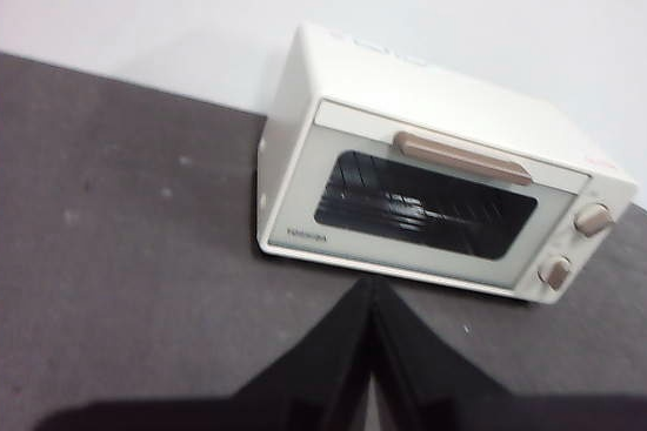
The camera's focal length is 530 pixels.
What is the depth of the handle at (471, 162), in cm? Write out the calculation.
Real size ≈ 13.4 cm
Edge pixels: (395, 141), (532, 179)
Size in pixels = sqrt((532 - 395)^2 + (179 - 141)^2) = 142 px
Depth = focal length * real size / size in pixels = 530 * 13.4 / 142 = 50.0 cm
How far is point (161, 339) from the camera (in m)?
0.424
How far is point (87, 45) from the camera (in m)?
0.710
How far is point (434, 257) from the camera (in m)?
0.570
